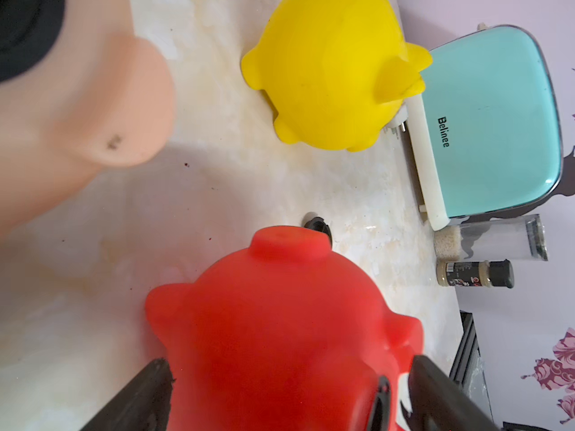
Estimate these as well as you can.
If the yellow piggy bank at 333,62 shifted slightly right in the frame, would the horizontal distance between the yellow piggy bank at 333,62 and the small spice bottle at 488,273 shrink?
Yes
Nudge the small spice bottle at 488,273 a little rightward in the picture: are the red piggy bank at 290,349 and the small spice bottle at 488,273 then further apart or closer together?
Further apart
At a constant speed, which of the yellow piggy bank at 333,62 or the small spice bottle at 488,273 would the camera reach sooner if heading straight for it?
The yellow piggy bank
